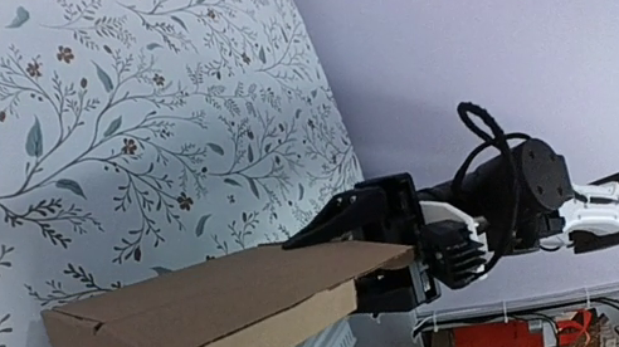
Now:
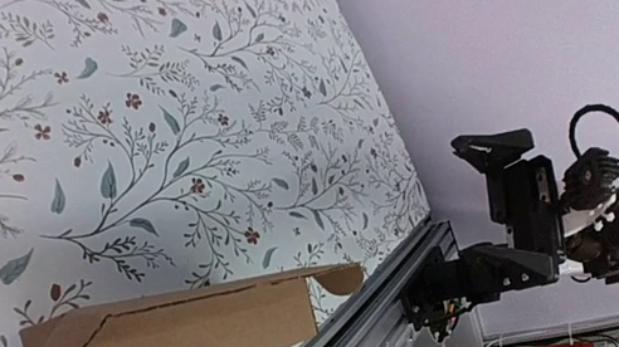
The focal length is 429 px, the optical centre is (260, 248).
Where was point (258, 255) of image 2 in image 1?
[191, 222]
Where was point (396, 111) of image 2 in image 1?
[335, 85]
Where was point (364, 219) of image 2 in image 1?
[300, 190]
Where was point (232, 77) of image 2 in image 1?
[170, 37]
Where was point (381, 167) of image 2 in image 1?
[318, 139]
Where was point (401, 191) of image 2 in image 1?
[338, 164]
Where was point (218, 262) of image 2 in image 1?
[149, 228]
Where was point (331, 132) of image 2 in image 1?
[269, 100]
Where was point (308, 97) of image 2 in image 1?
[247, 63]
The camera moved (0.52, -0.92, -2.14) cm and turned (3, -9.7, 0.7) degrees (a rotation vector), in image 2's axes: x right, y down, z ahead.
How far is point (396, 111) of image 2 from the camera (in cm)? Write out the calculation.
In image 1: (335, 85)
Lens distortion: too large to triangulate
Estimated depth ≈ 78.4 cm
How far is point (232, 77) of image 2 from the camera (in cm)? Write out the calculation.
In image 1: (170, 37)
Lens distortion: too large to triangulate
Estimated depth ≈ 45.0 cm
